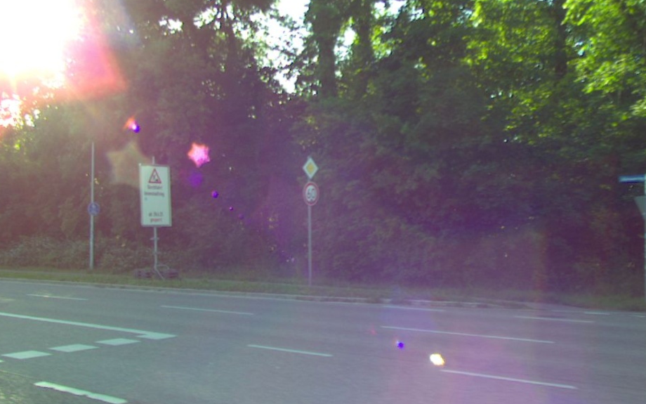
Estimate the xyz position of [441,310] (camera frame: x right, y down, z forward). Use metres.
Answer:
(2.59, 2.33, 15.66)

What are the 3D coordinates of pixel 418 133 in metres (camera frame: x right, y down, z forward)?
(2.75, -1.94, 20.93)

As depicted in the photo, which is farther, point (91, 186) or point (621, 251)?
point (91, 186)

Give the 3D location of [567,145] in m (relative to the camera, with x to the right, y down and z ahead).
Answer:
(7.37, -1.62, 22.06)

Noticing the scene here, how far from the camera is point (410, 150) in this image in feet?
69.6

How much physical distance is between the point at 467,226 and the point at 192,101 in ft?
38.0

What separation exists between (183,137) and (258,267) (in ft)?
19.2

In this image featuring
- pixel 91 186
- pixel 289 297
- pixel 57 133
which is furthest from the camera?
pixel 91 186

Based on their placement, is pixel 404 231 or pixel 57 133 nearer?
pixel 404 231

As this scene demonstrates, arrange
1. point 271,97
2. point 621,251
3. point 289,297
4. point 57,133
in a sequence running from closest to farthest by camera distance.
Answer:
point 289,297
point 621,251
point 271,97
point 57,133

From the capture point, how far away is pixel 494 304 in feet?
54.8

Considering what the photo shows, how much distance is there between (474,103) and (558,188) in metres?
3.39

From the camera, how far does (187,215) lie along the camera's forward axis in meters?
28.8

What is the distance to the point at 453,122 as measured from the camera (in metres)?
20.4

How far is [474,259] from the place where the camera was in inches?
825

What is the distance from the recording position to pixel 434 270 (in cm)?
2149

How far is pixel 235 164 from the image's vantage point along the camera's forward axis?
3036 cm

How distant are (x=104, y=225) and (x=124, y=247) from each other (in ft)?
20.1

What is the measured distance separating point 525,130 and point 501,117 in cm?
81

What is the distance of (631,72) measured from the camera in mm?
25442

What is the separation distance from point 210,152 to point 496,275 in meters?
13.1

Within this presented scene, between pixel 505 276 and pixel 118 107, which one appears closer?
pixel 505 276

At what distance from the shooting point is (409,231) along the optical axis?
71.6 ft
